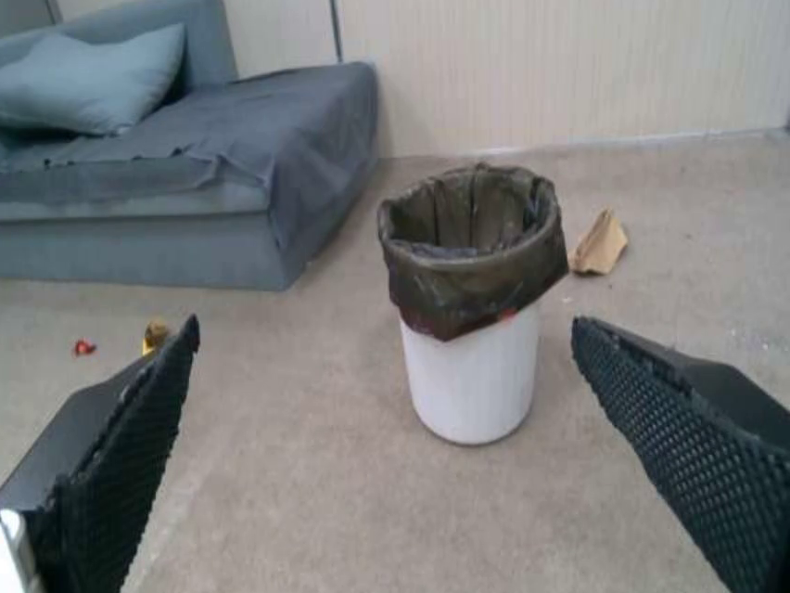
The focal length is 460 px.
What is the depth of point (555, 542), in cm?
55.8
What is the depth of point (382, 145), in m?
1.75
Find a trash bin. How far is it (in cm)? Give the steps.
Pixel: (476, 338)
Edge pixels: (400, 317), (544, 291)
Size in pixels = sqrt((544 - 400)^2 + (317 - 291)^2) = 146 px
True size: about 19.4 cm
Distance from the camera = focal length * true size / size in pixels = 460 * 19.4 / 146 = 61.1 cm
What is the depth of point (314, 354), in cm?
94.5
